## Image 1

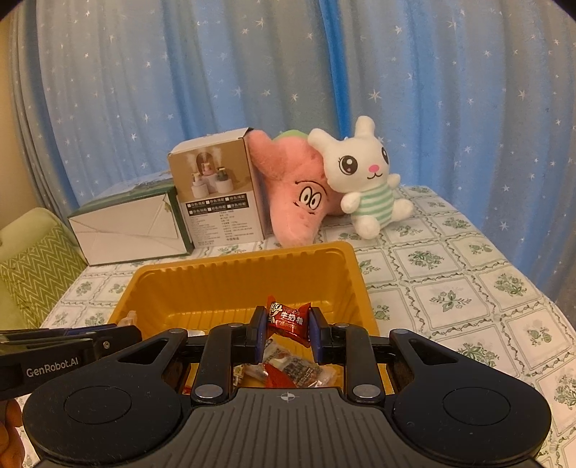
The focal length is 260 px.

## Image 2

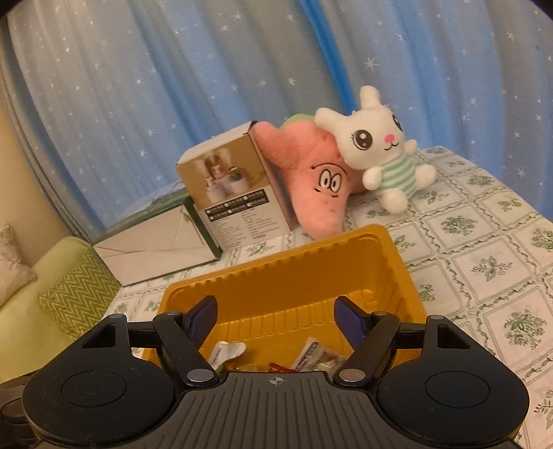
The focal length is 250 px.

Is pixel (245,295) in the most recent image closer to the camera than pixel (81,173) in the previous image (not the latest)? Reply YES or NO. YES.
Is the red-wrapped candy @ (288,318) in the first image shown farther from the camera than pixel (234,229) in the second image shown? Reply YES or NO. NO.
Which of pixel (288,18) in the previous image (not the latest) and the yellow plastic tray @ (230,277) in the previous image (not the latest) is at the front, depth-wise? yellow plastic tray @ (230,277) in the previous image (not the latest)
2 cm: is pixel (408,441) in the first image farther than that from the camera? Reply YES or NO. YES.
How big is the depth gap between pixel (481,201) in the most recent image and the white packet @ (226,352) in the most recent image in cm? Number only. 4.1
